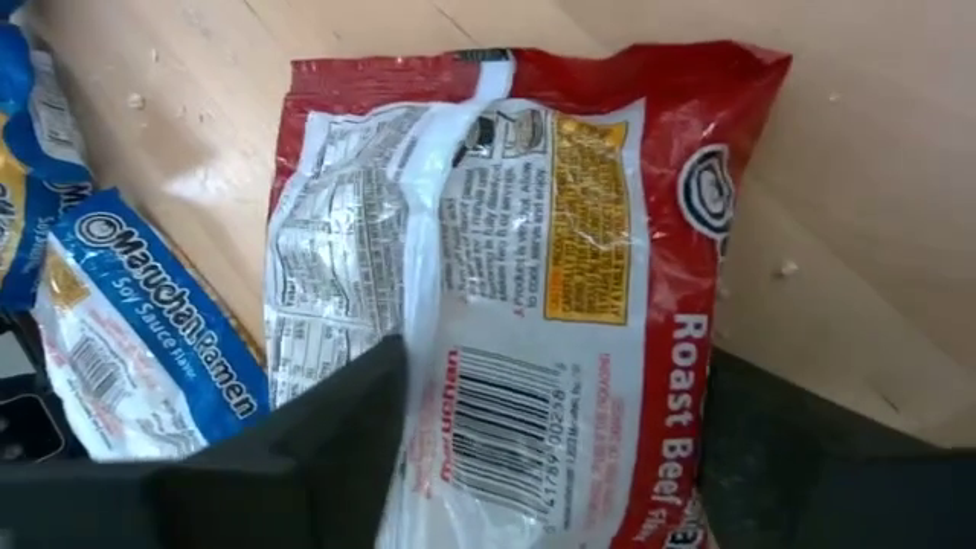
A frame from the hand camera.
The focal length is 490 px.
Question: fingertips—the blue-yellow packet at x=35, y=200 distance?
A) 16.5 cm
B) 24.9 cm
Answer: B

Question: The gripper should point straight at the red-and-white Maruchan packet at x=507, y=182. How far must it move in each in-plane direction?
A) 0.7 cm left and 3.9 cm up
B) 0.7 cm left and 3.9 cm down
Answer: A

